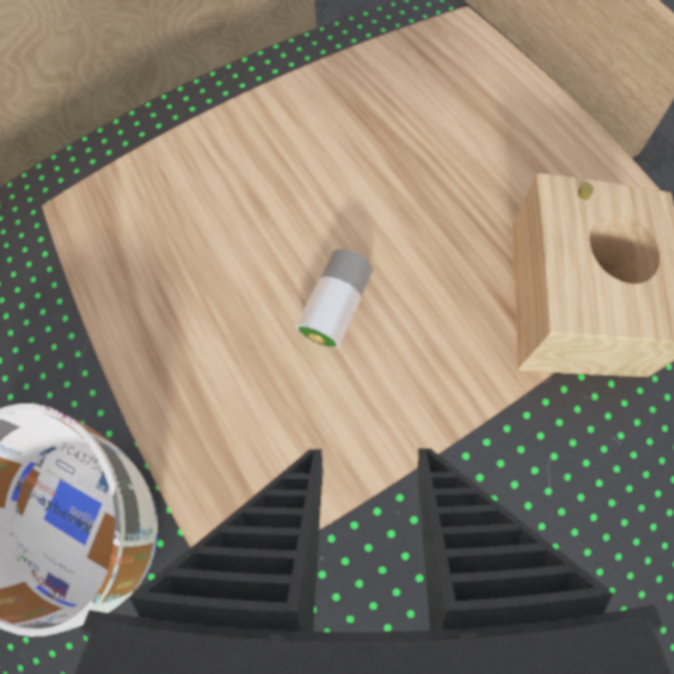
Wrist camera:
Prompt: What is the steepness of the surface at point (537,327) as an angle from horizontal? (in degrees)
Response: 90

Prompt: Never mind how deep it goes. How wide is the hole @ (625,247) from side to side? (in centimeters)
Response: 4.3

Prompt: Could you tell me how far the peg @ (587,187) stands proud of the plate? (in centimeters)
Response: 0.6

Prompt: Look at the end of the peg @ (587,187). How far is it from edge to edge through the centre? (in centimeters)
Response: 0.8

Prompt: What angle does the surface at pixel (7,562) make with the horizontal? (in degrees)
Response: 80

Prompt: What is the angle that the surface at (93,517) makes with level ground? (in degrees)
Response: 0

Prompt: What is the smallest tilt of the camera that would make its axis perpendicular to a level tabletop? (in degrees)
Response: 20

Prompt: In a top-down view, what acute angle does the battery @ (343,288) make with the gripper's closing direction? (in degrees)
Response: 67

